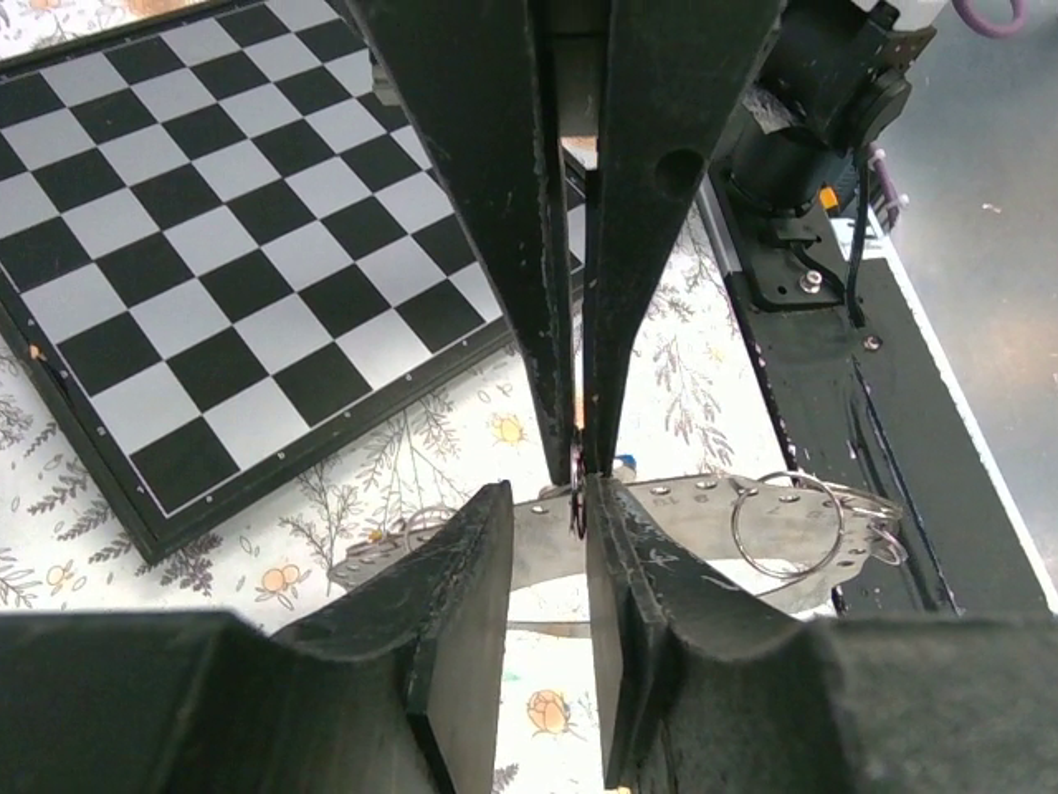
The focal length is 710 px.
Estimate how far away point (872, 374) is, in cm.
43.2
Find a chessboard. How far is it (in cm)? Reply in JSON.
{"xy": [171, 182], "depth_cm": 38.8}
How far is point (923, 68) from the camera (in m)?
0.597
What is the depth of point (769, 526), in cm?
16.1
